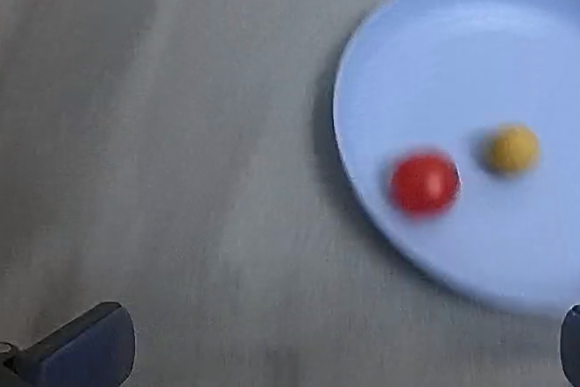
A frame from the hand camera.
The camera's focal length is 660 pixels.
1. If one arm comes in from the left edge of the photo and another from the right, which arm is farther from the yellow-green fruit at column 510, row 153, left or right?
Left
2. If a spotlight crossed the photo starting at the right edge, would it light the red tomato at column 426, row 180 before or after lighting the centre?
Before
